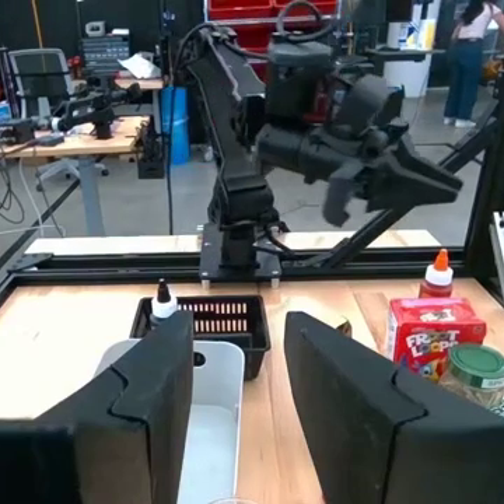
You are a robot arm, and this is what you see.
the red cereal box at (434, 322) fingertip range:
31.9 centimetres
end effector tip to the small bottle at (163, 301) distance:
38.3 centimetres
